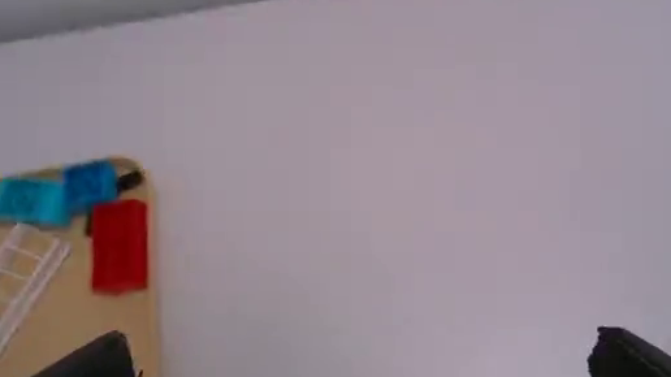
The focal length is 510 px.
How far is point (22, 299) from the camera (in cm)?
35.3
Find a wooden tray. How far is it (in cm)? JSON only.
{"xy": [69, 315], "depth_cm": 35.7}
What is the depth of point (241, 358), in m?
0.34
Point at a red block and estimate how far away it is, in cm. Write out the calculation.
Position in the image: (118, 221)
Endpoints: (119, 200), (119, 293)
Span in pixels = 293 - 200 = 93 px
Physical span ≈ 6.7 cm
Distance = focal length * physical span / span in pixels = 510 * 6.7 / 93 = 36.7 cm
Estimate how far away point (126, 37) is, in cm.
47.2
